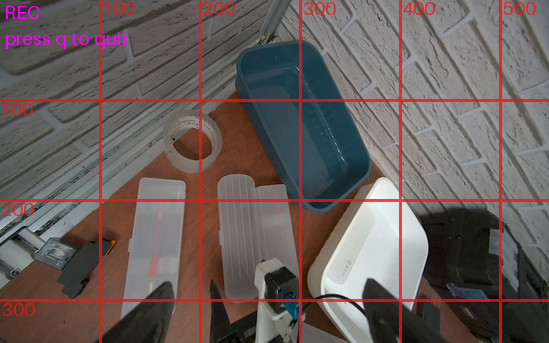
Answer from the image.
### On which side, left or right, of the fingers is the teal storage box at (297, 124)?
right

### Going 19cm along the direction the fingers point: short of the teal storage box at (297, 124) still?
yes

